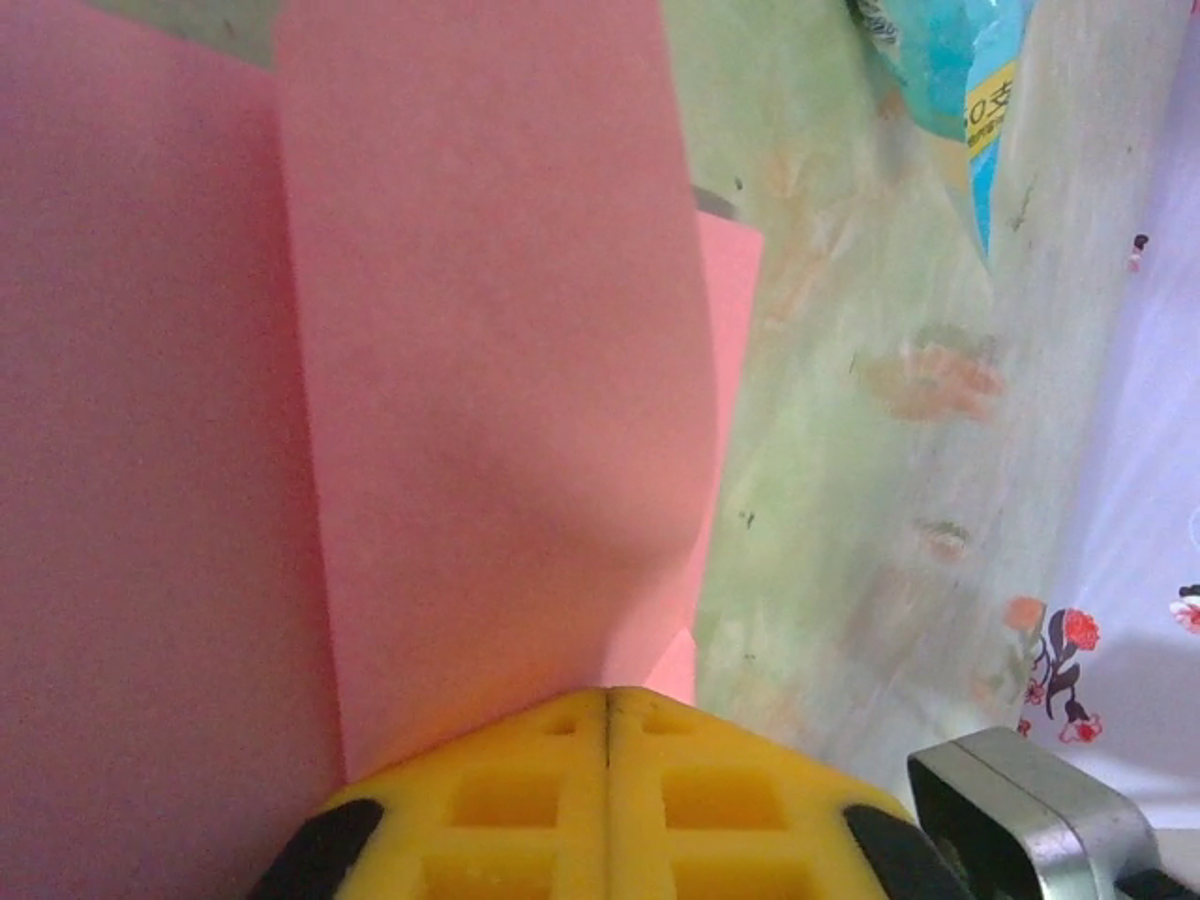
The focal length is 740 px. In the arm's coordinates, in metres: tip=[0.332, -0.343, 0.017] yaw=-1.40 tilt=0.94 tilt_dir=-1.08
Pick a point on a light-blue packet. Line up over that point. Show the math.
Light-blue packet: at (951, 51)
Spot straight below the gripper: (608, 679)
Gap right in the picture ≈ 0.058 m
Gap up in the picture ≈ 0.083 m
Picture right, in the arm's axes = (cos(yaw), sin(yaw)) = (cos(-1.40), sin(-1.40)) = (0.170, -0.985)
Picture up, in the arm's axes = (-sin(yaw), cos(yaw)) = (0.985, 0.170)
Move = gap right × picture right + gap up × picture up = 0.058 × (0.170, -0.985) + 0.083 × (0.985, 0.170) = (0.092, -0.043) m
Goal = tip + move = (0.332, -0.343) + (0.092, -0.043) = (0.424, -0.386) m
Distance to move = √(0.092² + (-0.043)²) = 0.102 m
Lined up already (within 0.02 m)? 0.102 ≥ 0.02, so no
